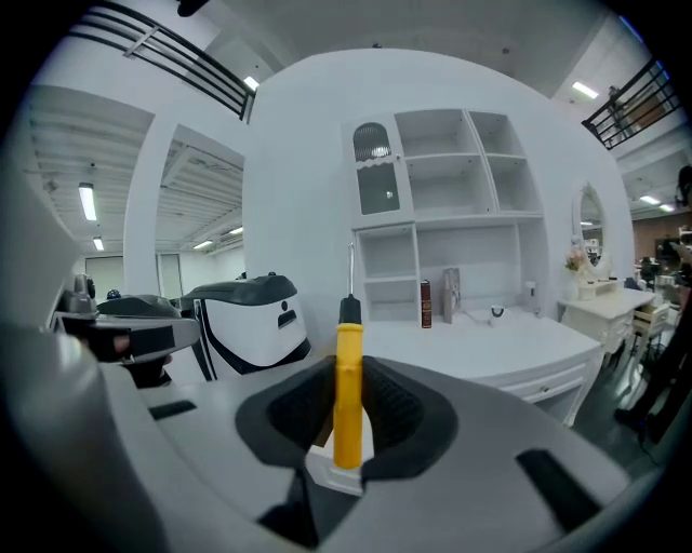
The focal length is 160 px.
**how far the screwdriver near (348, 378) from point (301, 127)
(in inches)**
68.2 inches

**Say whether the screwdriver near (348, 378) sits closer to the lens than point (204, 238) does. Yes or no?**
Yes

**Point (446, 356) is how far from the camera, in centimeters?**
48.2 centimeters

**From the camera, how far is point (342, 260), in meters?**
1.090 meters

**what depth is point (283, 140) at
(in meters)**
1.157 meters

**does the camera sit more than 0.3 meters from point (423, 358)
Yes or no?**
Yes

